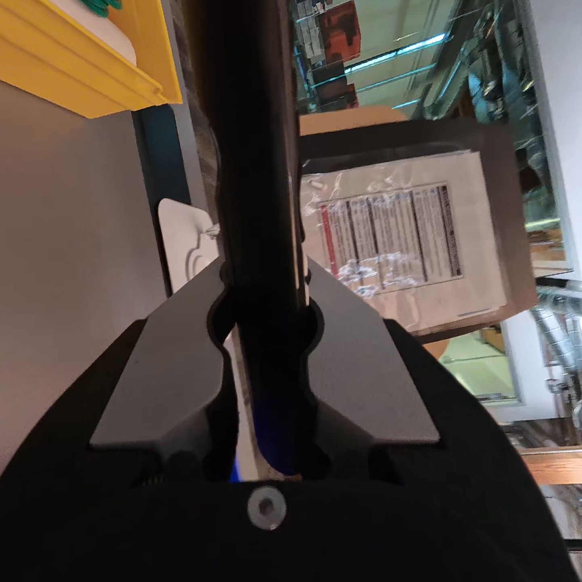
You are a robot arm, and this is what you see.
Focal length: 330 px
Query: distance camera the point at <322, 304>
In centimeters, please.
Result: Roughly 10.0 cm from the viewpoint.
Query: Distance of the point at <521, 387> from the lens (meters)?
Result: The camera is 3.733 m from the point at <521, 387>.
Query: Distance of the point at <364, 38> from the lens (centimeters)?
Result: Approximately 419.5 cm.
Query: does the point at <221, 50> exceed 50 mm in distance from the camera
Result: yes
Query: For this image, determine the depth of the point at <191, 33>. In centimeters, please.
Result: Estimated at 6.3 cm.
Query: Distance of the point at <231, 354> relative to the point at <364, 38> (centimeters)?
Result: Roughly 508.3 cm.
